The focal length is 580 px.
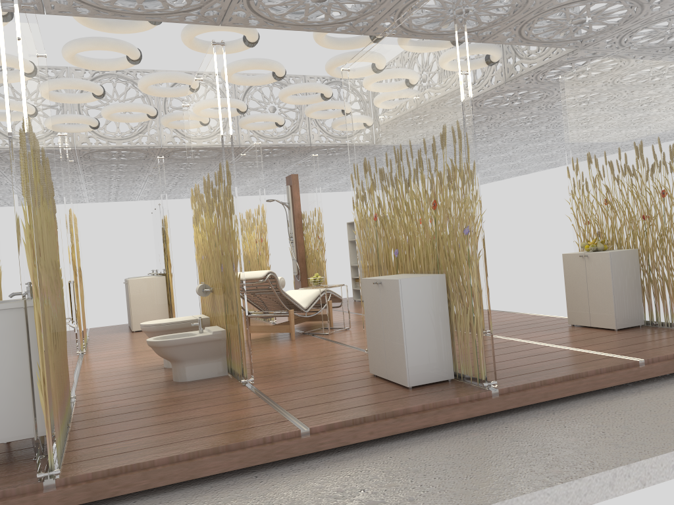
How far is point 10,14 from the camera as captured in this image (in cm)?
300

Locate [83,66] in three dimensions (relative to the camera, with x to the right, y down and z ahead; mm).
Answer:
(-2527, -1856, 5827)

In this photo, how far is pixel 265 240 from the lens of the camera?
834 centimetres

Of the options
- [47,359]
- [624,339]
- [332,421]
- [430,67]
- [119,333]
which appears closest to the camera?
[47,359]

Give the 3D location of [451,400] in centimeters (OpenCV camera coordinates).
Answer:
(69, 89, 351)

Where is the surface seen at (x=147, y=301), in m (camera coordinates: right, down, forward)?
(-2.87, 0.74, 8.85)

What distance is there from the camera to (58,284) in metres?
3.69

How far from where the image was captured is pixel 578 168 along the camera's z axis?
6.06 m

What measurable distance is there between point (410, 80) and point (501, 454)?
258 cm

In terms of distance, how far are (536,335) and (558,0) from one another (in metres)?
2.91

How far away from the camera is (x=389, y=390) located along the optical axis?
12.6 feet

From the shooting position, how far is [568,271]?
5808 mm

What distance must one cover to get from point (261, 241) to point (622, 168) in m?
4.79

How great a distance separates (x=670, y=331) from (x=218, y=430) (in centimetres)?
400

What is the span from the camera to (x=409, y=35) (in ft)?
13.6

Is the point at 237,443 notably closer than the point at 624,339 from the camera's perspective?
Yes

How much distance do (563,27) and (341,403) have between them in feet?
13.0

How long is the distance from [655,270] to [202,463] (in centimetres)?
439

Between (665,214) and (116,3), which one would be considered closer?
(116,3)

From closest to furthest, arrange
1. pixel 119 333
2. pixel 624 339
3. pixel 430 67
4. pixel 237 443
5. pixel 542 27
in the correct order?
pixel 237 443, pixel 430 67, pixel 624 339, pixel 542 27, pixel 119 333

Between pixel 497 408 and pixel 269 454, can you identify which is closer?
pixel 269 454

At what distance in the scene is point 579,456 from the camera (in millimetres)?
2868

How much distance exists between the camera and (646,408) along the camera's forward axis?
11.6ft
